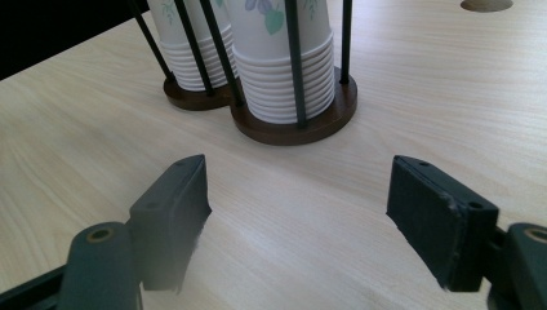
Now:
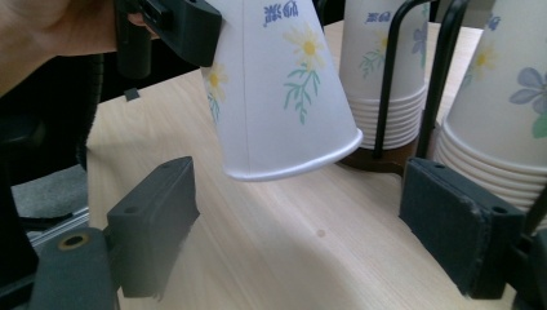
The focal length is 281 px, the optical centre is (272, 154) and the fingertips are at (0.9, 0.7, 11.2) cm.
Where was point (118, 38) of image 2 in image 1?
out of view
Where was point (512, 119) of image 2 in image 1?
[254, 24]
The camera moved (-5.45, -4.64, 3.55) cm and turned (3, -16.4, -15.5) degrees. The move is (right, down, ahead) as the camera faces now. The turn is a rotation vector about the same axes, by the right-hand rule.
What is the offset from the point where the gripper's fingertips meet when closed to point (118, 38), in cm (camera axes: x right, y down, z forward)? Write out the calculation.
Match in image 1: out of view, so can't triangulate
Estimated depth ~ 20.3 cm
Right of the camera ~ -11.3 cm
Down from the camera ~ -8.5 cm
Offset = (right, down, depth) - fingertips = (-11.3, -8.5, 20.3) - (0.9, 0.7, 11.2) = (-12.2, -9.2, 9.1) cm
Between the fingers? no
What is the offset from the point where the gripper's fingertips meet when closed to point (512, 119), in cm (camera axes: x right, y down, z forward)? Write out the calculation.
Match in image 1: (254, 24)
Lens distortion: small
Corrected for the turn = (254, 24) rotated by (-3, 16.4, 15.5) degrees = (369, 47)
Parallax in x = 369 - 512 = -143 px
Pixels from centre = 369 - 272 = 97 px
Depth = (focal length * move right - pixels from centre * move ahead) / parallax = (281 * (-5.45) - 97 * 3.55) / (-143) = (-1531.45 - 344.35) / (-143) = -1875.8 / (-143) = 13.1 cm
Right of the camera = (x - centre x) * depth / focal length = (512 - 272) * 13.1 / 281 = 11.2 cm
Down from the camera = (y - centre y) * depth / focal length = (119 - 154) * 13.1 / 281 = -1.6 cm
Offset = (right, down, depth) - fingertips = (11.2, -1.6, 13.1) - (0.9, 0.7, 11.2) = (10.3, -2.3, 1.9) cm
Between the fingers? no
